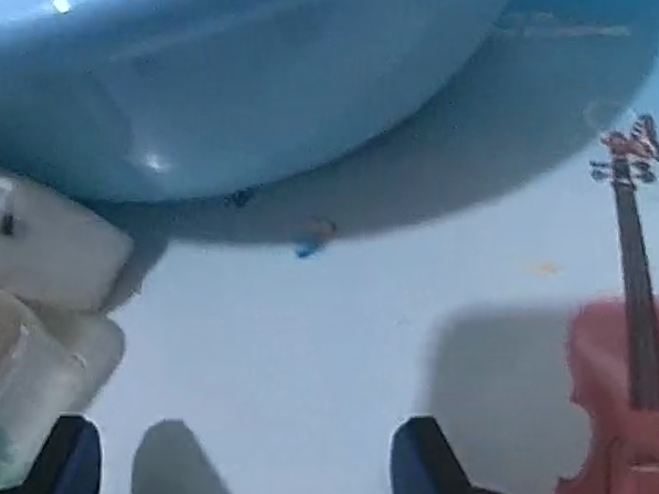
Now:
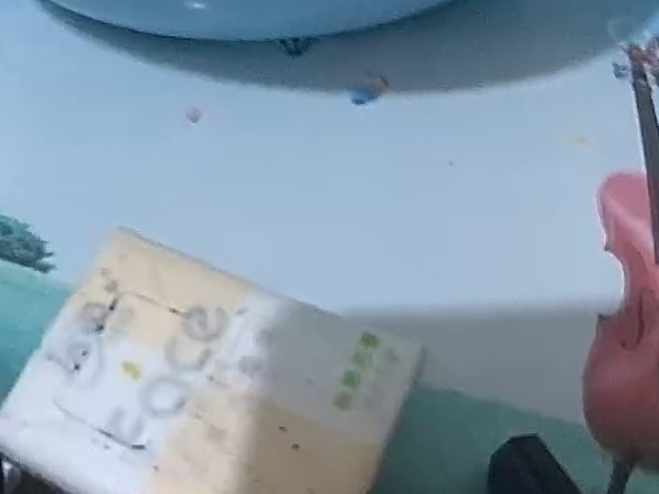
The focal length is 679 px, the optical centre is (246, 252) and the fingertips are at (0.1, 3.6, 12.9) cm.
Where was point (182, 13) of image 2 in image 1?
[118, 183]
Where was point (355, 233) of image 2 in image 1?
[298, 410]
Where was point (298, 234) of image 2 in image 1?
[241, 415]
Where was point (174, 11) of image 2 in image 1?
[110, 182]
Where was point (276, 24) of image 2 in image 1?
[215, 182]
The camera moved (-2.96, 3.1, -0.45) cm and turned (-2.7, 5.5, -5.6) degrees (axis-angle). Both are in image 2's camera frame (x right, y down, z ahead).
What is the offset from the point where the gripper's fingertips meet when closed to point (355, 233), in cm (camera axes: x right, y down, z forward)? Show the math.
Same point in image 1: (298, 410)
Lens distortion: small
With the camera's turn undone = (298, 410) rotated by (2.7, -5.5, 5.6) degrees = (219, 377)
Disparity in y = 377 - 233 = 144 px
Pixels from centre = 377 - 252 = 125 px
Depth = (focal length * move down - pixels from centre * move ahead) / disparity = (679 * 3.1 - 125 * (-0.45)) / 144 = (2104.9 - (-56.25)) / 144 = 2161.15 / 144 = 15.0 cm
Right of the camera = (x - centre x) * depth / focal length = (355 - 246) * 15.0 / 679 = 2.4 cm
Down from the camera = (y - centre y) * depth / focal length = (233 - 252) * 15.0 / 679 = -0.4 cm
From the fingertips = (right, down, depth) - fingertips = (2.4, -0.4, 15.0) - (0.1, 3.6, 12.9) = (2.3, -4.0, 2.1) cm
Between the fingers? no
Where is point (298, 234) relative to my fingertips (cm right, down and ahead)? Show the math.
Same point in image 1: (241, 415)
Lens distortion: small
With the camera's turn undone = (241, 415) rotated by (2.7, -5.5, 5.6) degrees = (162, 378)
Disparity in y = 378 - 234 = 144 px
Pixels from centre = 378 - 252 = 126 px
Depth = (focal length * move down - pixels from centre * move ahead) / disparity = (679 * 3.1 - 126 * (-0.45)) / 144 = (2104.9 - (-56.7)) / 144 = 2161.6 / 144 = 15.0 cm
Right of the camera = (x - centre x) * depth / focal length = (298 - 246) * 15.0 / 679 = 1.1 cm
Down from the camera = (y - centre y) * depth / focal length = (234 - 252) * 15.0 / 679 = -0.4 cm
From the fingertips = (right, down, depth) - fingertips = (1.1, -0.4, 15.0) - (0.1, 3.6, 12.9) = (1.0, -4.0, 2.1) cm
Between the fingers? no
